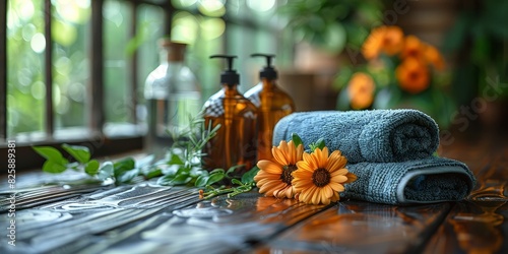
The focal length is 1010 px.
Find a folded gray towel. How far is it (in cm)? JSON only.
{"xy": [366, 132], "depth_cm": 122.6}
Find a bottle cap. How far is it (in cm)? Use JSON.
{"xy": [229, 71], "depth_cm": 138.9}
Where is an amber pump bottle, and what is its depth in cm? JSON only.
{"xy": [231, 125], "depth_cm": 136.2}
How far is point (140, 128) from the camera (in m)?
2.026
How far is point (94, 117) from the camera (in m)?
1.883
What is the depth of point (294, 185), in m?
1.221
